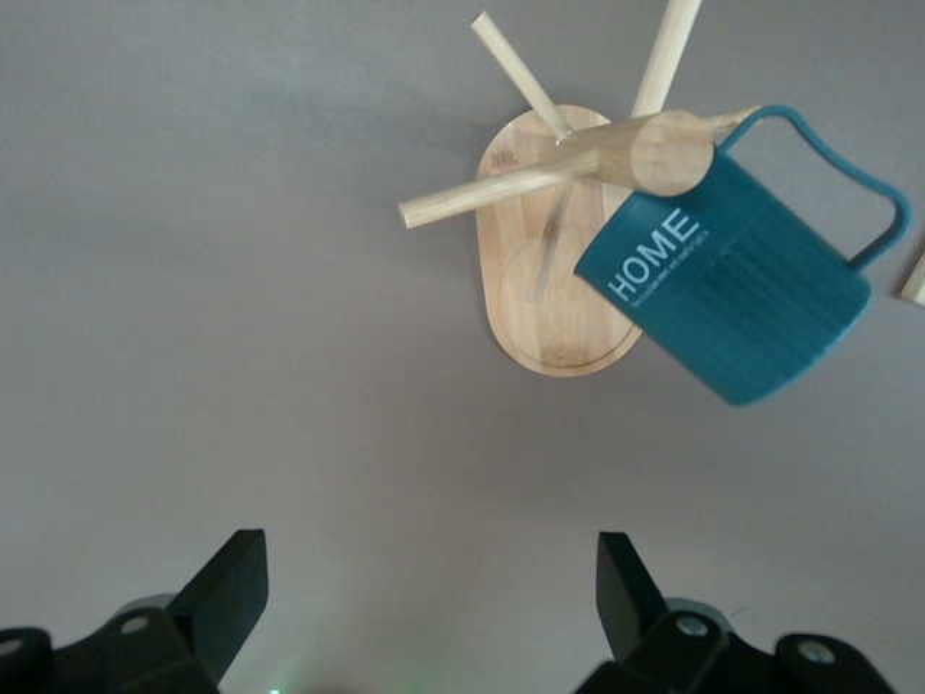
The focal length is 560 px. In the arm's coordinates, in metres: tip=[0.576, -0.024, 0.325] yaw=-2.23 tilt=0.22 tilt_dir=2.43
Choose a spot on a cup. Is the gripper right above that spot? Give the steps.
Cup: at (737, 289)
Going straight down, the gripper lands at: (457, 309)
Error right in the picture ~ 0.115 m
Error up in the picture ~ 0.066 m
Picture right, in the arm's axes = (cos(yaw), sin(yaw)) = (cos(-2.23), sin(-2.23)) = (-0.612, -0.790)
Picture up, in the arm's axes = (-sin(yaw), cos(yaw)) = (0.790, -0.612)
Move = error right * picture right + error up * picture up = 0.115 * (-0.612, -0.790) + 0.066 * (0.790, -0.612) = (-0.018, -0.131) m
New position = tip + move = (0.576, -0.024) + (-0.018, -0.131) = (0.558, -0.155) m
Distance to move = sqrt((-0.018)**2 + (-0.131)**2) = 0.132 m
Lined up (within 0.02 m)? 0.132 >= 0.02, so no
